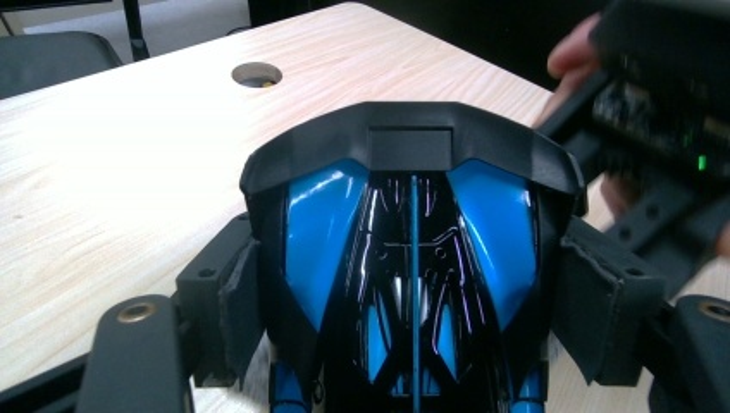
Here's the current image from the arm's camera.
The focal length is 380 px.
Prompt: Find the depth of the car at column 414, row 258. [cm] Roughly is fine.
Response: Around 7 centimetres

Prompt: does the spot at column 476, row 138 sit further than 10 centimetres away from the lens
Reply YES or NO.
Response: NO

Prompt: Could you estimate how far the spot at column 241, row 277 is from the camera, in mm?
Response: Around 71 millimetres

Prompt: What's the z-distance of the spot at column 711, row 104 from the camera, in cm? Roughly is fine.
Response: Around 11 centimetres

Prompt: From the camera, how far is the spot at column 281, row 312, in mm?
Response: Around 77 millimetres

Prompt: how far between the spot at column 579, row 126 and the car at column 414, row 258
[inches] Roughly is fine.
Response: Around 4 inches

